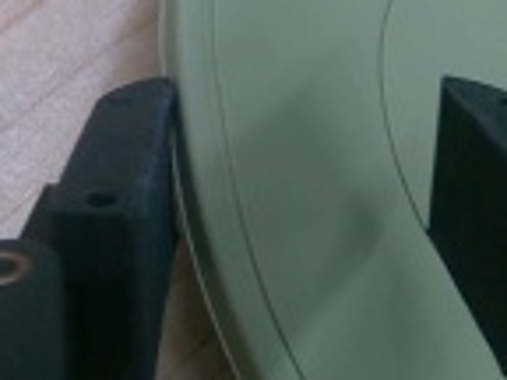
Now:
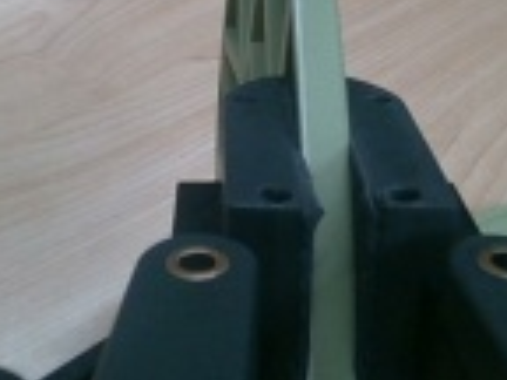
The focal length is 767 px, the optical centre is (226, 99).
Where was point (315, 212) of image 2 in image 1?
on the gripper
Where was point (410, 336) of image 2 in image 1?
on the gripper
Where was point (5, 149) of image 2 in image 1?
out of view
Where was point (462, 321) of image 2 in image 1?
on the gripper
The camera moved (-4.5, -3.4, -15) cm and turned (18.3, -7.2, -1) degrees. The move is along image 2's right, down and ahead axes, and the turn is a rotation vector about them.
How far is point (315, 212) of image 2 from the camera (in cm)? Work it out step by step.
Match in image 1: it moves with the camera, so can't triangulate
Depth ≈ 8.1 cm
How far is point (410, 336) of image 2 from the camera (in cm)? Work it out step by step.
Match in image 1: it moves with the camera, so can't triangulate
Depth ≈ 8.0 cm
